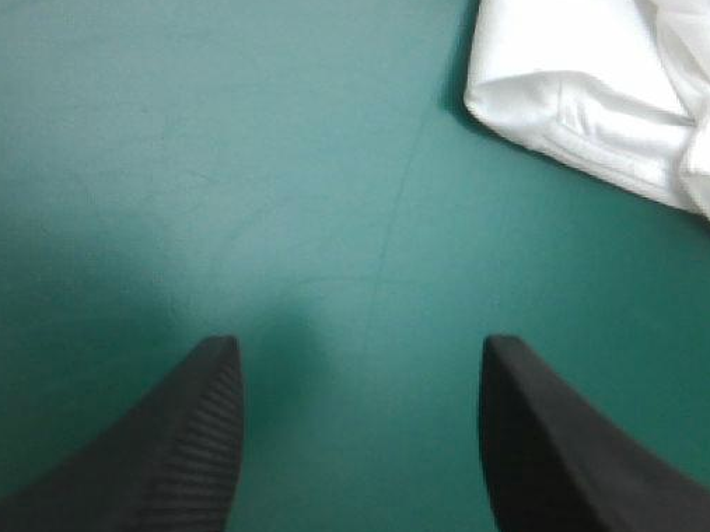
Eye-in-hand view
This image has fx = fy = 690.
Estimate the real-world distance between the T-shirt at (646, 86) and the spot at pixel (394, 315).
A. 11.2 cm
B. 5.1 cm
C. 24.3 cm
A.
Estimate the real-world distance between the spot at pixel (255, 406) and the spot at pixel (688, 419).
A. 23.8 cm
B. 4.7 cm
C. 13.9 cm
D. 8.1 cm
C.
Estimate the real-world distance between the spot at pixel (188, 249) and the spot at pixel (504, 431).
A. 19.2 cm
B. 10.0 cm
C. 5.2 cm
B.
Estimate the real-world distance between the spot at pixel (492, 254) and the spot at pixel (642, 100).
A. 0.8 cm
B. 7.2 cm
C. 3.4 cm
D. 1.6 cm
B.
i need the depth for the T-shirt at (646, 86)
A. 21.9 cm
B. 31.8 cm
A.
